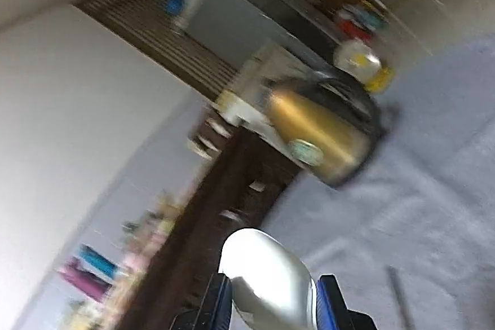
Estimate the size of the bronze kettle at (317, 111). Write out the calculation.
Actual size ~ 20.6 cm
Edges: (285, 79), (366, 160)
Size in pixels = sqrt((366 - 285)**2 + (160 - 79)**2) = 115 px
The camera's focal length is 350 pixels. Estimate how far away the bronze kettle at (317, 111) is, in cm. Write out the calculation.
Depth = focal length * actual size / size in pixels = 350 * 20.6 / 115 = 62.7 cm
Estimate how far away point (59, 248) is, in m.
1.55
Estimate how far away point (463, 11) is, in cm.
203.4
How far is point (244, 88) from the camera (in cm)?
202.6
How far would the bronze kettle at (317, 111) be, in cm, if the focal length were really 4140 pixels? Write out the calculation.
Depth = focal length * actual size / size in pixels = 4140 * 20.6 / 115 = 741.6 cm
